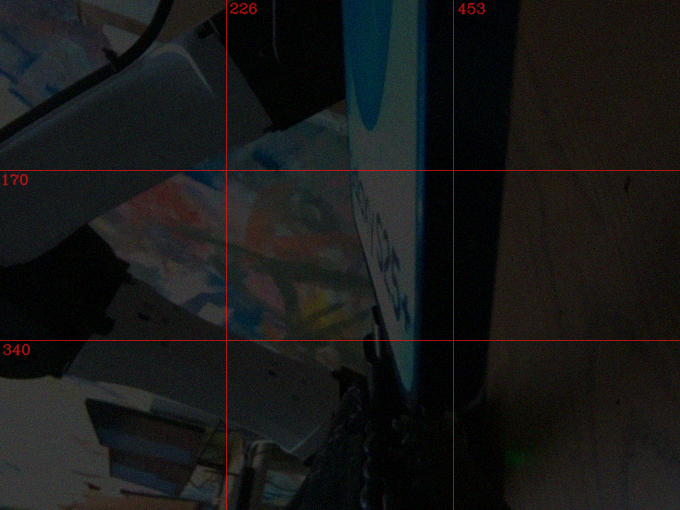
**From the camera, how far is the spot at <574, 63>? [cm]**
46.7 centimeters.

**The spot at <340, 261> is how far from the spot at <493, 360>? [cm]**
70.2 centimeters.

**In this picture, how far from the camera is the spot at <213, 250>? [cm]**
115.4 centimeters.

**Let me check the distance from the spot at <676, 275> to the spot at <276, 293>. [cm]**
106.1 centimeters.

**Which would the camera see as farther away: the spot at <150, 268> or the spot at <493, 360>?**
The spot at <150, 268>.

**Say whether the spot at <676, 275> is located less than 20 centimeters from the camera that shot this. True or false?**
False.

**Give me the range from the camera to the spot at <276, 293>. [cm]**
126.9 centimeters.

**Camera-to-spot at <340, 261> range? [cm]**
113.9 centimeters.

